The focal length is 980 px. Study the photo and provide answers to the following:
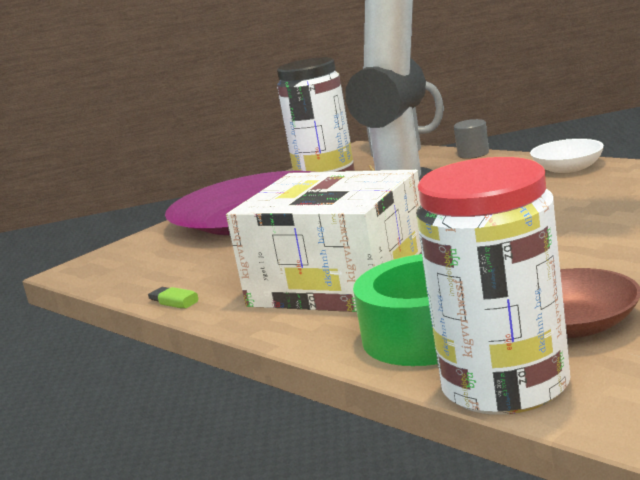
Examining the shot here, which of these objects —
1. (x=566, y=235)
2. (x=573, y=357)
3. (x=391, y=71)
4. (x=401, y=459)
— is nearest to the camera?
(x=573, y=357)

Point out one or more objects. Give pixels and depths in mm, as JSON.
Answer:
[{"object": "jar", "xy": [494, 284], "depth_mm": 605}, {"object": "box", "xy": [322, 236], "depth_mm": 827}]

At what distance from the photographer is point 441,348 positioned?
650mm

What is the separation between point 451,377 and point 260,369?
0.206m

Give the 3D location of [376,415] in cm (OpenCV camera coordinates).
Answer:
(4.1, 12.8, 71.5)

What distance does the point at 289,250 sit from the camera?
84.8cm

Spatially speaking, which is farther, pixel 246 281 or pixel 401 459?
pixel 401 459

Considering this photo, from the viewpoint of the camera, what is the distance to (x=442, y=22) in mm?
4516

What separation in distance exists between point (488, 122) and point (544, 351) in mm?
4165

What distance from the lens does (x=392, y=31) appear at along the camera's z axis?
1000 millimetres

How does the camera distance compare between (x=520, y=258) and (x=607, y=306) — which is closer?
(x=520, y=258)

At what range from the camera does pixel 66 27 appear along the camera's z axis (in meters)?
4.328

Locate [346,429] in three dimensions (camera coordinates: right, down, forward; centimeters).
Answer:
(6.4, 45.6, 235.6)

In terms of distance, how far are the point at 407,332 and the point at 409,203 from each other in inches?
7.44

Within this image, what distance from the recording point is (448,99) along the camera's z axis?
15.196 feet

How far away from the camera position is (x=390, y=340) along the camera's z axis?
73.0 centimetres

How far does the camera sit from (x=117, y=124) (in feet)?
14.715

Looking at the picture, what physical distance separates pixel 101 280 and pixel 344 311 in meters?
0.314
